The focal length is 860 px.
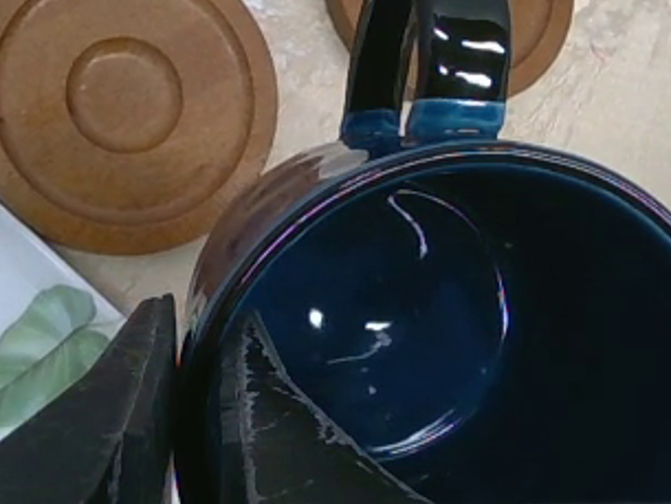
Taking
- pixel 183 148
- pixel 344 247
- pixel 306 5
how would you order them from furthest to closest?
1. pixel 306 5
2. pixel 183 148
3. pixel 344 247

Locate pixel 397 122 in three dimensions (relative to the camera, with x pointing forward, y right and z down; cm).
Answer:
(14.3, 1.0, -2.2)

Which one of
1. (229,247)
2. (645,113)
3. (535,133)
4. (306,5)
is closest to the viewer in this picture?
(229,247)

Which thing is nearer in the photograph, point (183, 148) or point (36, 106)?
point (36, 106)

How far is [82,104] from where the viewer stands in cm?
28.1

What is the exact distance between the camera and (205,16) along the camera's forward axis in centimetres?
29.6

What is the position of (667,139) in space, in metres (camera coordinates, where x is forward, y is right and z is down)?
(0.391, 0.146, -0.050)

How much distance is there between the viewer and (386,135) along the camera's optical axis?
0.140 meters

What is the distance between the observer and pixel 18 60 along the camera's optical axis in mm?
269

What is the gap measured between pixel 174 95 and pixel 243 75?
0.084 feet

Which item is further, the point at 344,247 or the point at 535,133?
the point at 535,133

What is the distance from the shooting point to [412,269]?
0.588 feet

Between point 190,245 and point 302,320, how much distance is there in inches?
5.28

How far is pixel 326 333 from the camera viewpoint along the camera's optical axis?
17.7cm

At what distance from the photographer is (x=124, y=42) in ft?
0.938

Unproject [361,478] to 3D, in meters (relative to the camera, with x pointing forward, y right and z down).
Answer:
(0.080, 0.002, 0.020)

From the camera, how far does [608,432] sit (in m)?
0.164

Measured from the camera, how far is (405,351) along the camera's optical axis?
0.599 ft

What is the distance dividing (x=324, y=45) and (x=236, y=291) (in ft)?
0.722

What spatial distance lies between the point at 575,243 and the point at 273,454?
0.090 m

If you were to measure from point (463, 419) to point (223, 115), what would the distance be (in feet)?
0.506

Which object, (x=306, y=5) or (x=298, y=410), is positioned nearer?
(x=298, y=410)
